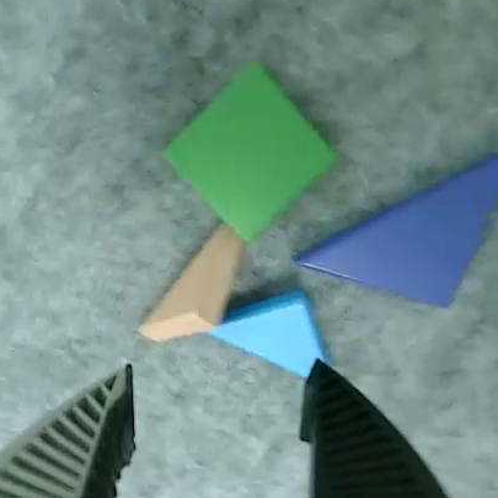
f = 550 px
In this photo, the way the dark blue triangle @ (415, 250) must go, left or right, to reach the light blue triangle @ (274, 327) is left.
To place the green square at the dark blue triangle @ (415, 250), the robot would have to move it horizontally to the right in the image.
In image terms, the vertical direction the dark blue triangle @ (415, 250) must move to reach the light blue triangle @ (274, 327) is down.
Along the image's vertical axis, the green square is displaced from the dark blue triangle @ (415, 250) in this direction: up.
